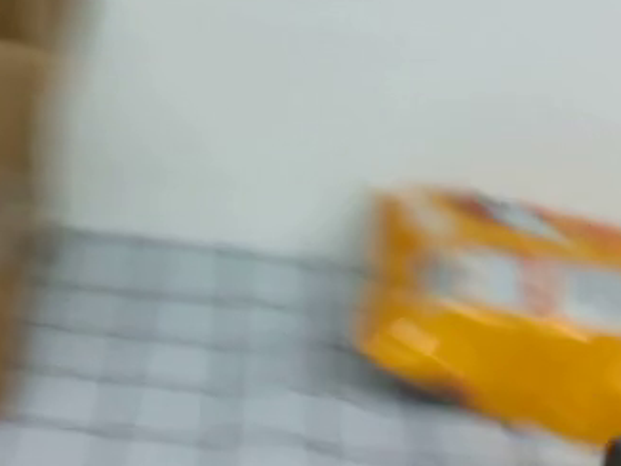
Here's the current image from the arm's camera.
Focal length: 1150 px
[request] Tell me how far into the scene point (82, 430) sits, measured from the camera. I need it in inches. Reply in plain English.
[reply] The distance from the camera to point (82, 430) is 19.9 inches.
[request] Could you estimate how far point (581, 257) is from the camera? I need it in inches. Reply in plain English.
[reply] The distance from the camera to point (581, 257) is 22.3 inches.
[request] How far away does point (580, 269) sit from the point where this was shot? I need it in inches. Reply in plain English.
[reply] From where the picture was taken, point (580, 269) is about 21.9 inches away.
